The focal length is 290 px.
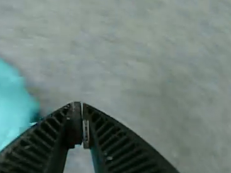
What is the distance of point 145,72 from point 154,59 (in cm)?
2.3

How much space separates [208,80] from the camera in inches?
15.21

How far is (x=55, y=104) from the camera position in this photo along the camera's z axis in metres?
0.336

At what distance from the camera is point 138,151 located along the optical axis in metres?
0.097

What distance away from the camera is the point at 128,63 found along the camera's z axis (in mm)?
372

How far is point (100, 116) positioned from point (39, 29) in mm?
277

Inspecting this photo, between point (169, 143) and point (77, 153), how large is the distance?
108 mm

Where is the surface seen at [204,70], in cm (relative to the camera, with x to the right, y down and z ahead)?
(11.8, -2.1, 39.0)

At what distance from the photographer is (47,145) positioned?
3.91 inches

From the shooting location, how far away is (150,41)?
38.8cm

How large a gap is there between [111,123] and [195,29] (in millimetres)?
330

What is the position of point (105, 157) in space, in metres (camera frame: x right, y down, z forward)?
(-0.003, 0.023, 0.095)

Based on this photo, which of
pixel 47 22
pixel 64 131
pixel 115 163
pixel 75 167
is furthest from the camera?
pixel 47 22

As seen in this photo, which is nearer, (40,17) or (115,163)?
(115,163)

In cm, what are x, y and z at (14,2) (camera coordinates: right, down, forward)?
(-13.6, -11.3, 37.0)

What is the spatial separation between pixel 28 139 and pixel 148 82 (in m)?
0.278

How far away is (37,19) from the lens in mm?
369

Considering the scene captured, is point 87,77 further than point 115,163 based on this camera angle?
Yes

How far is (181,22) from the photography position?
407 mm

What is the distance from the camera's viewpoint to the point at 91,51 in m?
0.368

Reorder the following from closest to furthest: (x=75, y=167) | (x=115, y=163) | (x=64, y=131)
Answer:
1. (x=115, y=163)
2. (x=64, y=131)
3. (x=75, y=167)

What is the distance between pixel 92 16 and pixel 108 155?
0.313 meters

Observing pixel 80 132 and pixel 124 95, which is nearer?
pixel 80 132
